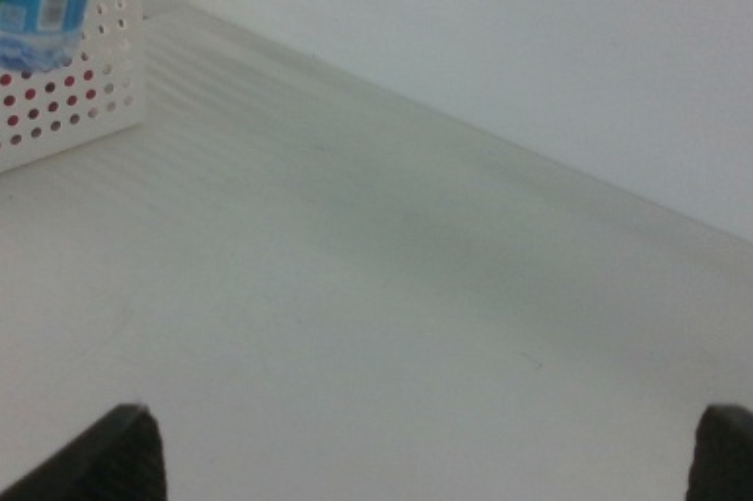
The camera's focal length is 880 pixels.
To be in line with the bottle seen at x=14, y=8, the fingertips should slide seventeen centimetres left.
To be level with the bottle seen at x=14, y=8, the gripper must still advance thirty-one centimetres.
